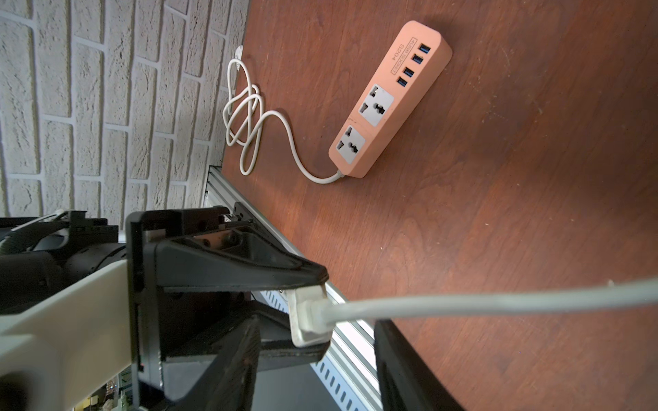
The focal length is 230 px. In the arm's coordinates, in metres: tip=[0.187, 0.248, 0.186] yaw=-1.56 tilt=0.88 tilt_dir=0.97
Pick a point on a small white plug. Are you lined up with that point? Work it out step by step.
Small white plug: pixel (308, 320)
Going straight down, the gripper lands at: (331, 329)
Gap right in the image ≈ -0.007 m
Gap up in the image ≈ 0.003 m
Image right, in the arm's axes = (cos(yaw), sin(yaw)) = (cos(-1.56), sin(-1.56)) = (0.011, -1.000)
Image up, in the arm's axes = (-sin(yaw), cos(yaw)) = (1.000, 0.011)
Move = gap right * image right + gap up * image up = -0.007 * (0.011, -1.000) + 0.003 * (1.000, 0.011) = (0.003, 0.007) m
Goal = tip + move = (0.187, 0.248) + (0.003, 0.007) = (0.190, 0.255) m
Length of the move = sqrt(0.003^2 + 0.007^2) = 0.008 m
Lined up (within 0.02 m)? 0.008 < 0.02, so yes
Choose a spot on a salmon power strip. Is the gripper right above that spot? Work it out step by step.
Salmon power strip: pixel (388, 107)
Going straight down, the gripper lands at: (331, 329)
Gap right in the image ≈ -0.057 m (measured in the arm's xy plane; from this camera angle, the point appears right of the landing spot)
Gap up in the image ≈ 0.145 m
Image right, in the arm's axes = (cos(yaw), sin(yaw)) = (cos(-1.56), sin(-1.56)) = (0.011, -1.000)
Image up, in the arm's axes = (-sin(yaw), cos(yaw)) = (1.000, 0.011)
Move = gap right * image right + gap up * image up = -0.057 * (0.011, -1.000) + 0.145 * (1.000, 0.011) = (0.144, 0.059) m
Goal = tip + move = (0.187, 0.248) + (0.144, 0.059) = (0.331, 0.307) m
Length of the move = sqrt(0.144^2 + 0.059^2) = 0.156 m
Lined up (within 0.02 m)? 0.156 >= 0.02, so no
